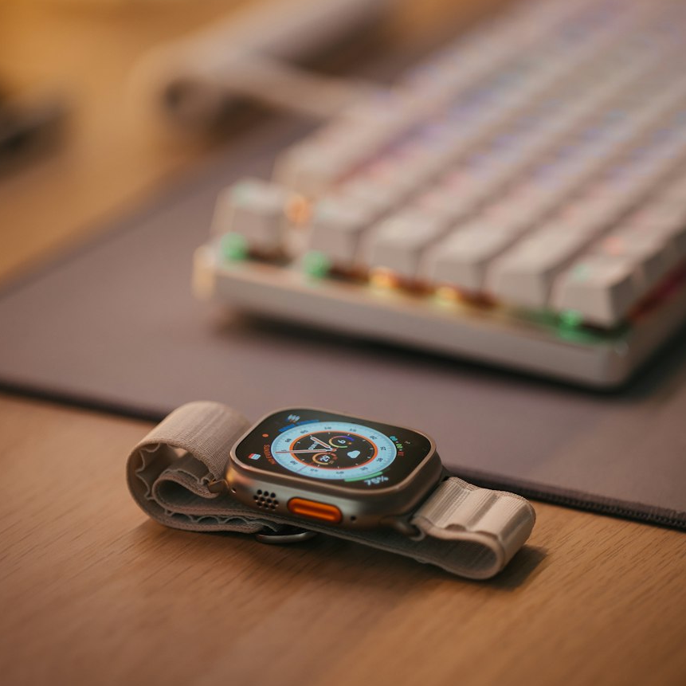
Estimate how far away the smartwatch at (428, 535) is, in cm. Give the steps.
Edge pixels: (133, 448), (524, 545)
Actual size ≈ 9.7 cm
Size in the image = √((524 − 133)² + (545 − 448)²) = 403 px
Focal length ≈ 2800 px
Distance from the camera = focal length × actual size / size in the image = 2800 × 9.7 / 403 = 67.4 cm
